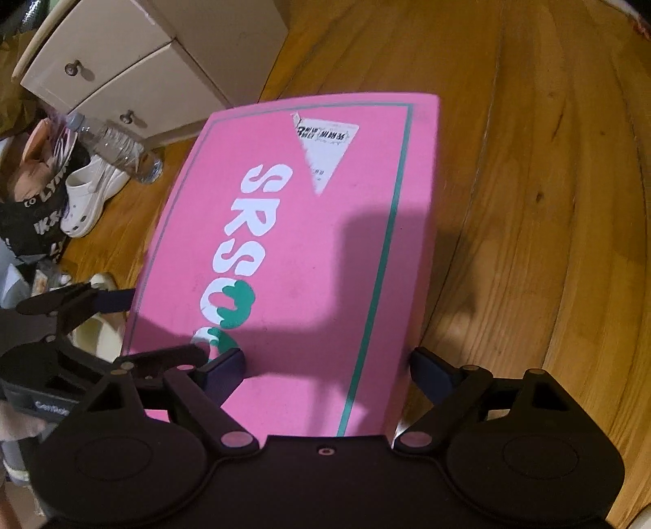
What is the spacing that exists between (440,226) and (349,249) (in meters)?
0.202

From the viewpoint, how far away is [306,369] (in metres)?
0.125

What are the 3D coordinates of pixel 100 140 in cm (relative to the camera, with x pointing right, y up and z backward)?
(-35.6, 22.4, -34.4)

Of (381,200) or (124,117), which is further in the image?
(124,117)

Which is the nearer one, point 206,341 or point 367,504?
point 367,504

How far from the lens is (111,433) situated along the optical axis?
0.161 ft

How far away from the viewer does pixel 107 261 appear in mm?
459

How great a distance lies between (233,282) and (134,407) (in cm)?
8.9

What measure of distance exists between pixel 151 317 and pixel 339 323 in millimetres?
112

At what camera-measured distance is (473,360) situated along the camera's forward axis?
25.5 cm

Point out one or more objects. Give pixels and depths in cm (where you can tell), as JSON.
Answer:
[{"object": "black bag", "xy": [36, 227]}, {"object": "plastic bottle", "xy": [118, 147], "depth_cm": 37.4}, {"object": "cream drawer cabinet", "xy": [134, 68], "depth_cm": 26.5}]

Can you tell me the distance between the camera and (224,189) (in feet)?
0.533

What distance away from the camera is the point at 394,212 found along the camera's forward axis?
0.426 feet

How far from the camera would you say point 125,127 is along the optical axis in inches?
15.41

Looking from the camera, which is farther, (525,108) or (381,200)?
(525,108)

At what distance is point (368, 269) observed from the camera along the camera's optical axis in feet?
0.416

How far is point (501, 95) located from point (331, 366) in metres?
0.420

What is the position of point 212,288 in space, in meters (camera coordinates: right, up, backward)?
(-0.058, -0.003, -0.147)
